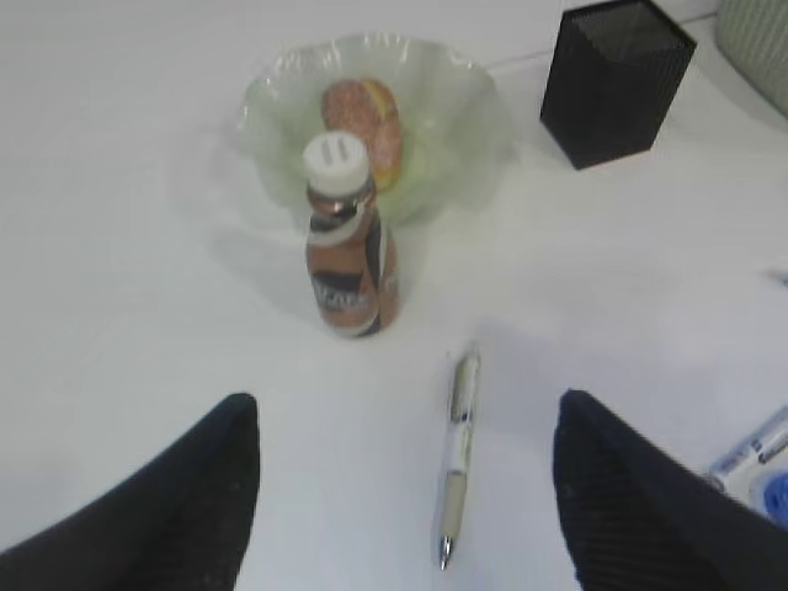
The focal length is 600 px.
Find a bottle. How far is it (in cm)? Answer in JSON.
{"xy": [351, 253], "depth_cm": 34.6}
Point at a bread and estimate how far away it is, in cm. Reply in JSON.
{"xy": [360, 107], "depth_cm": 46.9}
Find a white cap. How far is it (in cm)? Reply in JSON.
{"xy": [335, 156], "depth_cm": 30.3}
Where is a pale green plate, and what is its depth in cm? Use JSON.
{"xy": [458, 129], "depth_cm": 51.7}
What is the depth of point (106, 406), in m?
0.404
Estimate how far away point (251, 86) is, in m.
0.505
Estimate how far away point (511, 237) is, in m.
0.476
